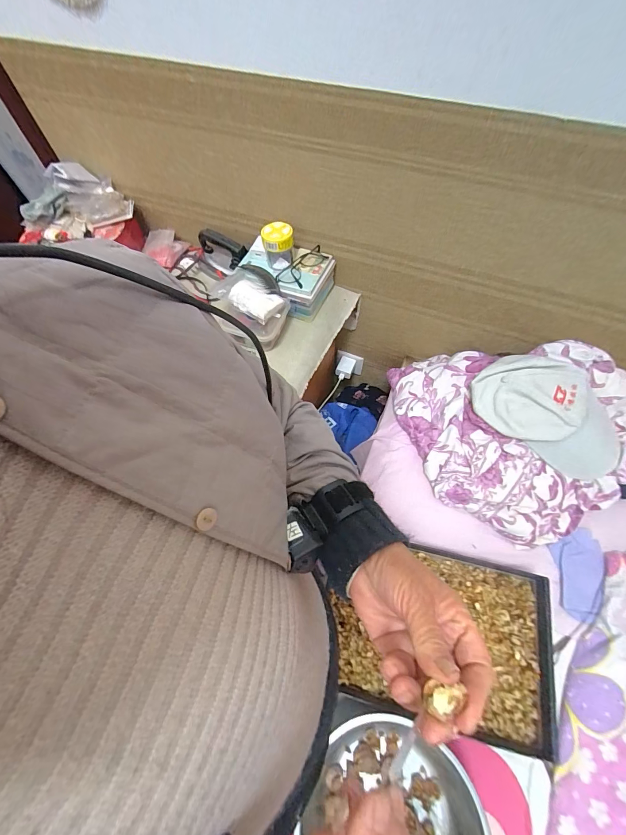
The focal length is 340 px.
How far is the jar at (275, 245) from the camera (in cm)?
70.9
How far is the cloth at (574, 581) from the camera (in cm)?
62.9
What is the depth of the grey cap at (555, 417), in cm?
65.5
